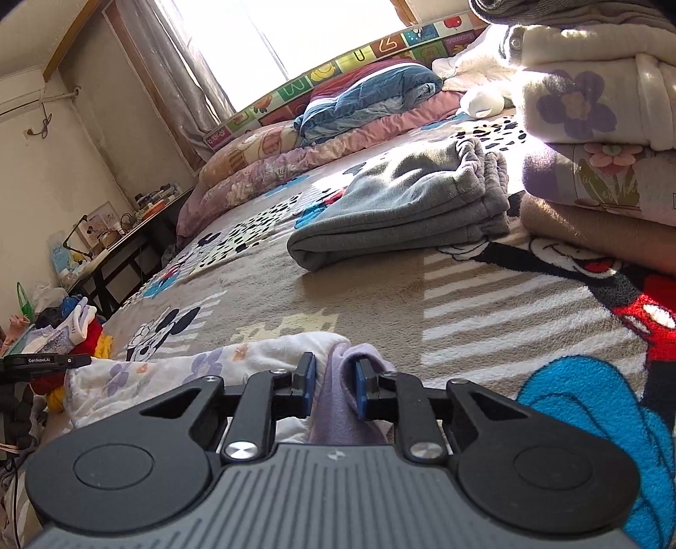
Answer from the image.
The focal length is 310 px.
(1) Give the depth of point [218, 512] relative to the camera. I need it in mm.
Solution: Close to 38 millimetres.
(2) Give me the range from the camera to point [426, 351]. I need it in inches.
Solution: Depth: 7.8 inches.
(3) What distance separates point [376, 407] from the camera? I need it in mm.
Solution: About 91 millimetres.
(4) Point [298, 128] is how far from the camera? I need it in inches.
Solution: Roughly 42.4 inches.
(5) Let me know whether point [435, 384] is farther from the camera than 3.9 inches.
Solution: Yes.
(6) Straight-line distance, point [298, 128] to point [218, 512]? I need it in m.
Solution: Best guess: 1.219 metres.
